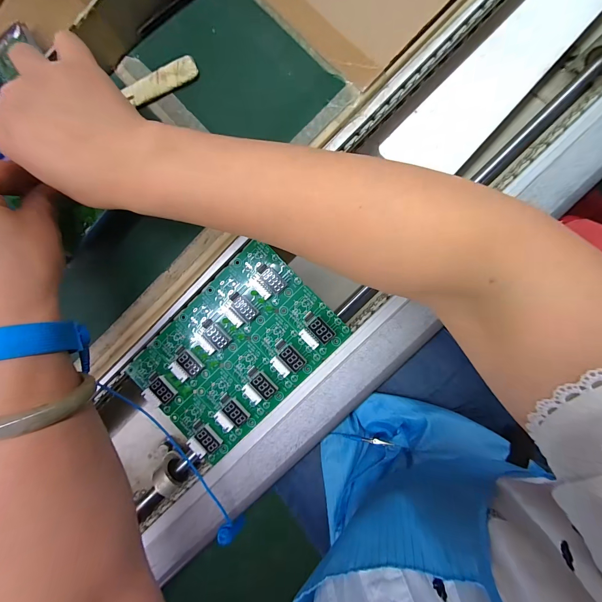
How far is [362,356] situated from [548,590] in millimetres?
162

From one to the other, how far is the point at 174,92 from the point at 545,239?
308mm

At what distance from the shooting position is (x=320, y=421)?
26.3 cm

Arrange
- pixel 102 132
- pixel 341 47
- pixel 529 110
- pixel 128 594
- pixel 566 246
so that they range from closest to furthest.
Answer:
pixel 566 246, pixel 102 132, pixel 128 594, pixel 341 47, pixel 529 110

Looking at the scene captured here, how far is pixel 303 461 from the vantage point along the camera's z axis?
17.30 inches

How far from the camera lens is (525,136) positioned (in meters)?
0.326

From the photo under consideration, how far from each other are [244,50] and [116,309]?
0.867ft

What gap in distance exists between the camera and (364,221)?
146mm

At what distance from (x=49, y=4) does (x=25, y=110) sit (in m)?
0.423

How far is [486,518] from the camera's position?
0.205m

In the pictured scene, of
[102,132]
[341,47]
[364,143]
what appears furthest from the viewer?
[364,143]

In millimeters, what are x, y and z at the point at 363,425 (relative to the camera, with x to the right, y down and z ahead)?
(96, 190, 455)

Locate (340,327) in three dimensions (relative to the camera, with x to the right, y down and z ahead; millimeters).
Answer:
(36, 24, 271)

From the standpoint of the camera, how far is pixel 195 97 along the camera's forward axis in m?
0.269

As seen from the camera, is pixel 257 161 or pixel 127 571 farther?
pixel 127 571

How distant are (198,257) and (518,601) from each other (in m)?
0.304

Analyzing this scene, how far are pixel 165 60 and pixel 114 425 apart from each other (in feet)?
1.414

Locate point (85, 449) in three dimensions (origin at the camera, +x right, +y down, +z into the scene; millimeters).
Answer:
(-150, 103, 207)

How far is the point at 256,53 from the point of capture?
0.266 m

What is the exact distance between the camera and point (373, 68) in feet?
0.824

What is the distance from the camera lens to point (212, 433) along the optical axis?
28.0 centimetres

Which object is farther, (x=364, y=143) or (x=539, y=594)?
(x=364, y=143)
